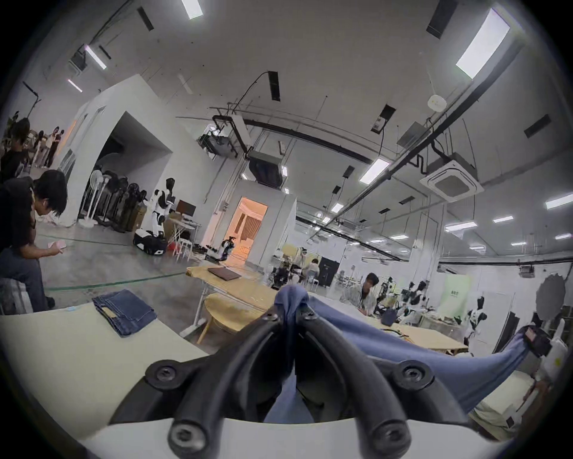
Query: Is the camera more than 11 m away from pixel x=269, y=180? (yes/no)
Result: No
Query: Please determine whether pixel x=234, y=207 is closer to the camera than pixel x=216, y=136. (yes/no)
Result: No
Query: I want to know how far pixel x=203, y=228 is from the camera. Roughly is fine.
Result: 5.4 m
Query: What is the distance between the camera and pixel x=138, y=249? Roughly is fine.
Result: 2.5 m
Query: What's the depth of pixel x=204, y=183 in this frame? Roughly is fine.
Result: 5.4 m
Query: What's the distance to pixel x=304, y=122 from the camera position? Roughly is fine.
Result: 5.0 m
